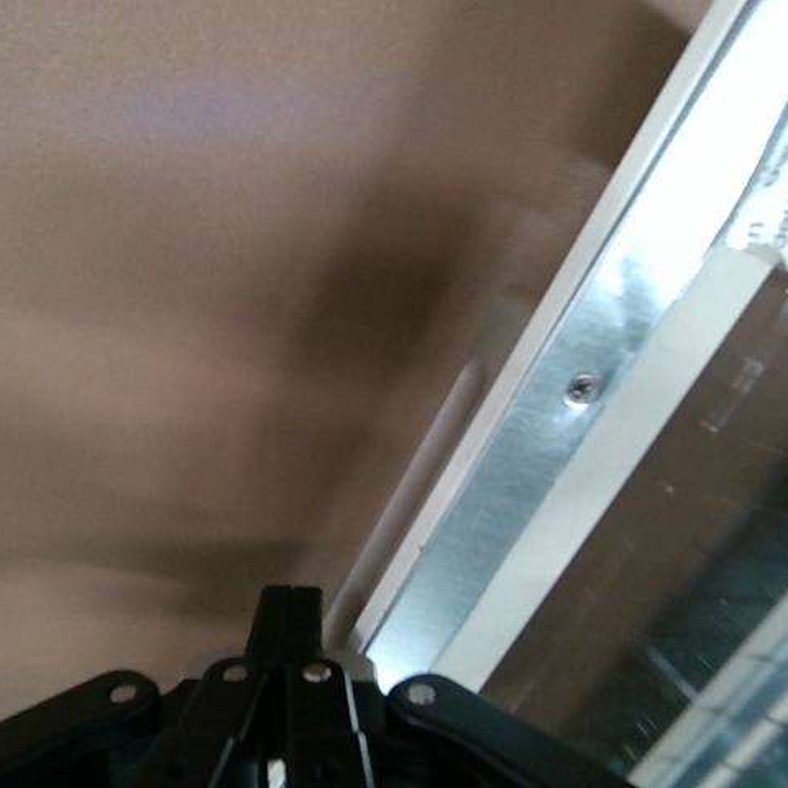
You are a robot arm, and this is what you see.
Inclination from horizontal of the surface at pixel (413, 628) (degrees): 2°
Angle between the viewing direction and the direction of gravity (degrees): 32°
